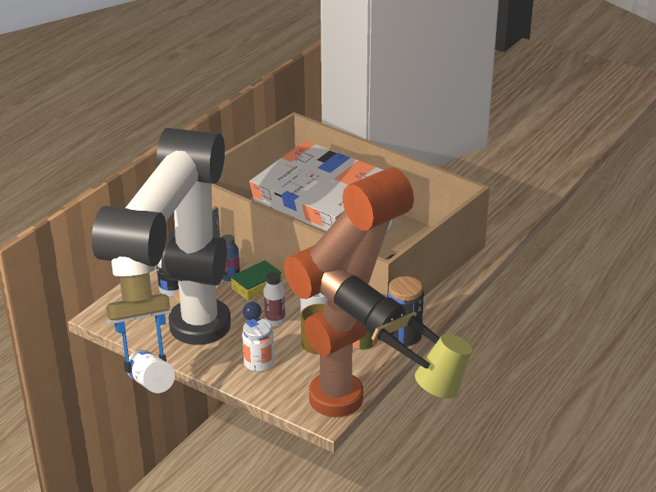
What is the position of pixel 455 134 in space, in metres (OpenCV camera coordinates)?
(0.340, -0.299, 3.264)

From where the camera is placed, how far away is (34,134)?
5.214 metres

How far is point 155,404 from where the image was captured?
3.465m

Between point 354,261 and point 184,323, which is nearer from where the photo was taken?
point 354,261

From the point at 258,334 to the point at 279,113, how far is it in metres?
1.161

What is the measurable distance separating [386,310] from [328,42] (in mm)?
1103

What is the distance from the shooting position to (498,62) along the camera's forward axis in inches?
149.43

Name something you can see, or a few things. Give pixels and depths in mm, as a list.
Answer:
- ball (252, 311): 2701 mm
- box (309, 184): 2854 mm

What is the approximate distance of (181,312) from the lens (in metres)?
2.671

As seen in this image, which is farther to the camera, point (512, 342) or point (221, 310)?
point (512, 342)

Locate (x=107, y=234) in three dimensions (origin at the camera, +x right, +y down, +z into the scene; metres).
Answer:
(-0.412, -0.021, 2.291)

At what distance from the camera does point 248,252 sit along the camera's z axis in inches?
114.32

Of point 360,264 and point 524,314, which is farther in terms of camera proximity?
point 524,314

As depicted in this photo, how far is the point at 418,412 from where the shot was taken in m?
3.756

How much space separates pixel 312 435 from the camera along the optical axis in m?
2.431

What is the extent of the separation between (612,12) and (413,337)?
4048mm

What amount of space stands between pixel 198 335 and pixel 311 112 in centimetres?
123.0

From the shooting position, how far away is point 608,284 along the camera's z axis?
429.4 cm
